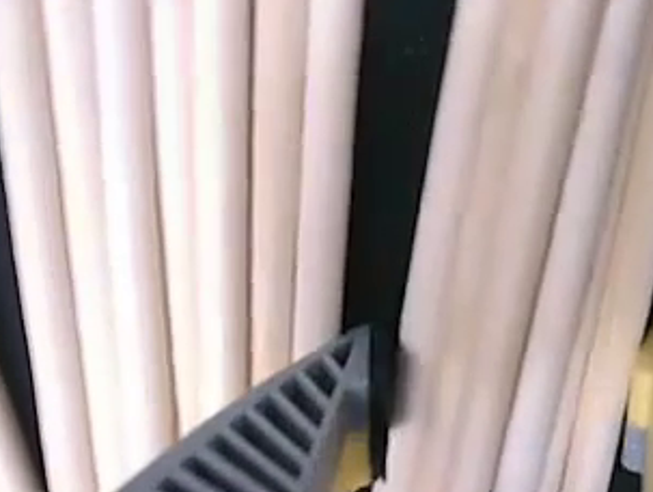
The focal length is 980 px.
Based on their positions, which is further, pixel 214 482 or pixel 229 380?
pixel 229 380

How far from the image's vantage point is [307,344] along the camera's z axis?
142 millimetres

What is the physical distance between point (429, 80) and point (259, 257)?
0.115 feet

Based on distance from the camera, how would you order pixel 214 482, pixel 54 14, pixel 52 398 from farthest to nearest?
1. pixel 52 398
2. pixel 54 14
3. pixel 214 482

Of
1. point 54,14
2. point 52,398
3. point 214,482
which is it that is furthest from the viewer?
point 52,398

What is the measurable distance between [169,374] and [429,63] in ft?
0.205

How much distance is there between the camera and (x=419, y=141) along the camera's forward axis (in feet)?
0.417

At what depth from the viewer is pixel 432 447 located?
143mm

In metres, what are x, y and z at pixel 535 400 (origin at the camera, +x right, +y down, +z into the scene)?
(0.029, 0.021, 0.135)

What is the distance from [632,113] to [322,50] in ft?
0.129

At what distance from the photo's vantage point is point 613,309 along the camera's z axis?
0.427ft

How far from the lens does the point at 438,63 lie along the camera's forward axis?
12.1 centimetres

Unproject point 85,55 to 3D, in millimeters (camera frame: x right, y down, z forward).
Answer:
(-30, -24, 127)

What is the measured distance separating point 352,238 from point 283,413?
0.032m

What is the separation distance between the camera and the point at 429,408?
141 mm

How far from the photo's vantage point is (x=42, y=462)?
6.53 inches

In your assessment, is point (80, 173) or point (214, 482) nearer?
point (214, 482)

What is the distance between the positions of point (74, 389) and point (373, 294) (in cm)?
4.9

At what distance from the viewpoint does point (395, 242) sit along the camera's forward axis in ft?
0.442

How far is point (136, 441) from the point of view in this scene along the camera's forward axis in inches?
6.07

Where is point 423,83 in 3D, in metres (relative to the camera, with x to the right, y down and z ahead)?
(0.012, -0.021, 0.123)

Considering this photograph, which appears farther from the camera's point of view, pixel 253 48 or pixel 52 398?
pixel 52 398

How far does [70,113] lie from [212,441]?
0.049 m
